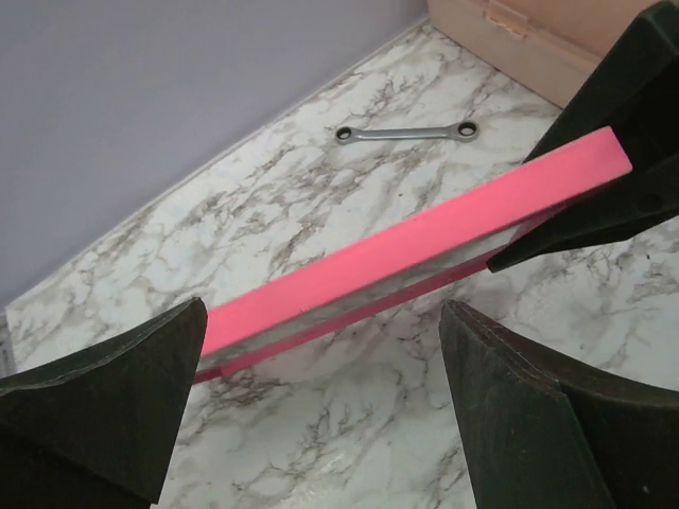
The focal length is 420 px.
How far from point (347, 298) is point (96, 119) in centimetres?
58.5

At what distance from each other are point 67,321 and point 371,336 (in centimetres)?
50.8

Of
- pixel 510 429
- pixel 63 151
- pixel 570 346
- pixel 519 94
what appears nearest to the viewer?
pixel 510 429

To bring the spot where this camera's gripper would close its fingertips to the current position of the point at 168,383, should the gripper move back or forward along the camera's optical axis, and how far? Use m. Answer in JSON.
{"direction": "back", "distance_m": 0.034}

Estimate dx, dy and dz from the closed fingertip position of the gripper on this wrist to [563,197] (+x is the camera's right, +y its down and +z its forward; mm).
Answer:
(93, -43, 13)

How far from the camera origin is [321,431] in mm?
515

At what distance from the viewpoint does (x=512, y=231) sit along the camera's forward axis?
183 millimetres

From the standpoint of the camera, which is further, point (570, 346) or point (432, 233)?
point (570, 346)

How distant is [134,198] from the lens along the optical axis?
0.732 m

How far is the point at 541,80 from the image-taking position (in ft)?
2.036

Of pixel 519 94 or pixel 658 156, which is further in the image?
pixel 519 94

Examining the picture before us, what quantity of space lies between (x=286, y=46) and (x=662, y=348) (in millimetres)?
682

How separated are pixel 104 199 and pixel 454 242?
0.701m

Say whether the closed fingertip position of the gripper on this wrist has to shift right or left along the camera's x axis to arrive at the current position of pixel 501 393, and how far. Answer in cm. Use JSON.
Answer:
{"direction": "right", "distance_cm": 4.2}

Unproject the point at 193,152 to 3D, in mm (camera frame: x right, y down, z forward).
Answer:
(-263, -190, 733)

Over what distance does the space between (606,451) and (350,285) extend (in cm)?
13.0

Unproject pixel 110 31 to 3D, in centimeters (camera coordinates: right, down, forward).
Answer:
(-29.9, -29.5, 53.1)

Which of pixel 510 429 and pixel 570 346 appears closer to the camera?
pixel 510 429

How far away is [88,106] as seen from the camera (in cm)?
58.1

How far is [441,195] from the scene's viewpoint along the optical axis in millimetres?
618

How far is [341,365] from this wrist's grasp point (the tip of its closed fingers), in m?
0.414

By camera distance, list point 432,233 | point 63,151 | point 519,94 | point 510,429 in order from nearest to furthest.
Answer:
point 510,429 → point 432,233 → point 63,151 → point 519,94

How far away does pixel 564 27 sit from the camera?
52.8cm

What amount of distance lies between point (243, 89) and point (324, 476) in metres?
0.602

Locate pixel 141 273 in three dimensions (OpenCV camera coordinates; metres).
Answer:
(-0.333, 0.022, 0.686)

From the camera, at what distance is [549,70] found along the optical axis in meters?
0.589

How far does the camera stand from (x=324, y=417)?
0.522m
